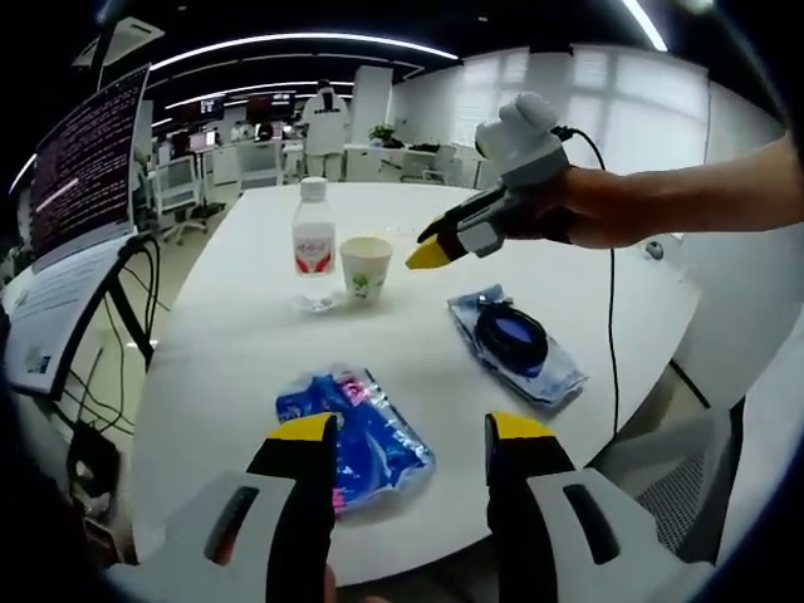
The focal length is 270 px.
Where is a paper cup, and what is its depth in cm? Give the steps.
Location: (364, 288)
Edge pixels: (365, 236), (365, 303)
Size in the image = 303 - 236 = 67 px
Actual size ≈ 9.7 cm
Distance = focal length × actual size / size in the image = 270 × 9.7 / 67 = 39.1 cm
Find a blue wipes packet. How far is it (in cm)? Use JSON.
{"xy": [383, 457], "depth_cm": 19.0}
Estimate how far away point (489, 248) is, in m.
0.223
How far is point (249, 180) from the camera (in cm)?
201.7
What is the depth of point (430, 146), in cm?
320.1
